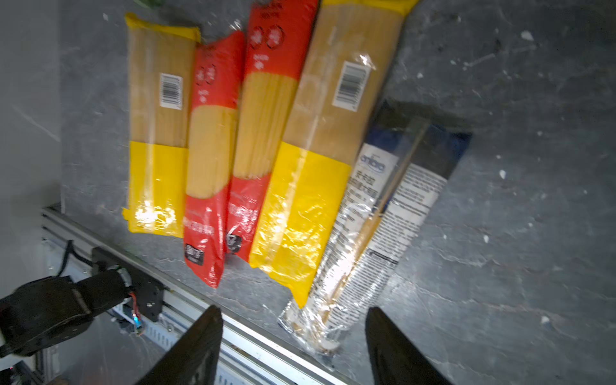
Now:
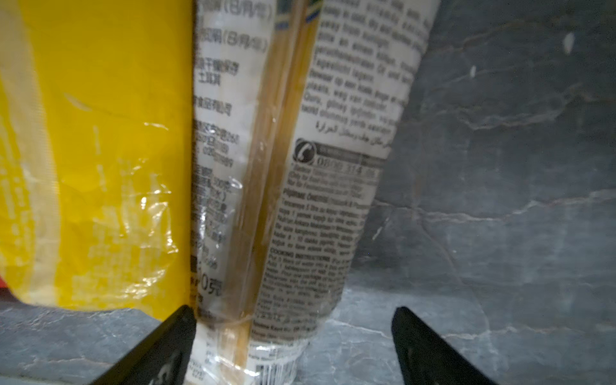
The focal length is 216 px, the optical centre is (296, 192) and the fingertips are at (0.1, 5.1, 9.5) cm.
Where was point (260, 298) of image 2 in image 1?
[339, 296]
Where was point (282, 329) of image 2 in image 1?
[344, 312]
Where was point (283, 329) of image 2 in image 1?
[345, 312]
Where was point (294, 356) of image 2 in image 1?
[345, 328]
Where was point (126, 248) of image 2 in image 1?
[297, 261]
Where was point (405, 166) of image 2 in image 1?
[412, 264]
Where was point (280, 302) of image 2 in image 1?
[346, 300]
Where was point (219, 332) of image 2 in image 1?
[318, 306]
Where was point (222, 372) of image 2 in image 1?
[314, 323]
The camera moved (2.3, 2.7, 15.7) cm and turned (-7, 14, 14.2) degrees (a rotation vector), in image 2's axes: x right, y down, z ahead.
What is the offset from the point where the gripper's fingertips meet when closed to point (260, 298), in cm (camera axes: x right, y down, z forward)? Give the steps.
In image 1: (339, 296)
Lens distortion: small
Corrected for the turn = (339, 296) rotated by (7, -14, -14.2) degrees = (305, 257)
Parallax in x = 305 - 260 = 45 px
Pixels from centre = 305 - 296 = 9 px
Depth = (focal length * move right - pixels from centre * move ahead) / parallax = (216 * 2.3 - 9 * 15.7) / 45 = (496.8 - 141.3) / 45 = 355.5 / 45 = 7.9 cm
Right of the camera: about -1.3 cm
Down from the camera: about 3.6 cm
From the fingertips = (right, down, depth) - fingertips = (-1.3, 3.6, 7.9) - (0.1, 5.1, 9.5) = (-1.4, -1.5, -1.6) cm
Is that point where the fingertips would close? no
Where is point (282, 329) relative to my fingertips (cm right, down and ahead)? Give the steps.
In image 1: (344, 312)
Lens distortion: small, but non-square pixels can throw off triangulation
Depth by eye: about 9.2 cm
Right of the camera: about -0.6 cm
Down from the camera: about 5.4 cm
From the fingertips = (right, down, depth) - fingertips = (-0.6, 5.4, 9.2) - (0.1, 5.1, 9.5) = (-0.7, 0.3, -0.3) cm
Is that point where the fingertips would close? yes
